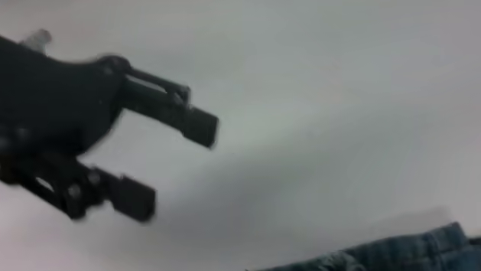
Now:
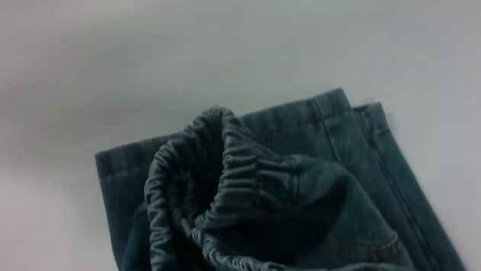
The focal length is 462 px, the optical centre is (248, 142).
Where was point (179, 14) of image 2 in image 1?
[292, 136]
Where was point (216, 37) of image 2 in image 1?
[327, 159]
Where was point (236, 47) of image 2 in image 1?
[347, 170]
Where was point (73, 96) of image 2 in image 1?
[198, 211]
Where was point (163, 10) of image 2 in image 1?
[278, 132]
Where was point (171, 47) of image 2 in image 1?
[285, 168]
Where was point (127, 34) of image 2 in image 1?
[246, 154]
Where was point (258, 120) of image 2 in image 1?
[373, 251]
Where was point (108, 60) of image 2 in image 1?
[229, 179]
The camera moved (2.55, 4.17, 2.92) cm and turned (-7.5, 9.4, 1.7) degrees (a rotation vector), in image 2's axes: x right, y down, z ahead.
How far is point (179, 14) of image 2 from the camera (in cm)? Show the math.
Same point in image 1: (292, 136)
Lens distortion: small
Corrected for the turn = (292, 136) rotated by (7.5, -9.4, -1.7) degrees = (215, 75)
Shift in y = 75 - 14 = 61 px
Pixels from centre = 75 - 142 = -67 px
Depth = (focal length * move down - pixels from centre * move ahead) / shift = (462 * 4.17 - (-67) * 2.92) / 61 = (1926.54 - (-195.64)) / 61 = 2122.18 / 61 = 34.8 cm
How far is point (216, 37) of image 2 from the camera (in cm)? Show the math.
Same point in image 1: (327, 159)
Lens distortion: small
Corrected for the turn = (327, 159) rotated by (7.5, -9.4, -1.7) degrees = (250, 97)
Shift in y = 97 - 37 = 60 px
Pixels from centre = 97 - 142 = -45 px
Depth = (focal length * move down - pixels from centre * move ahead) / shift = (462 * 4.17 - (-45) * 2.92) / 60 = (1926.54 - (-131.4)) / 60 = 2057.94 / 60 = 34.3 cm
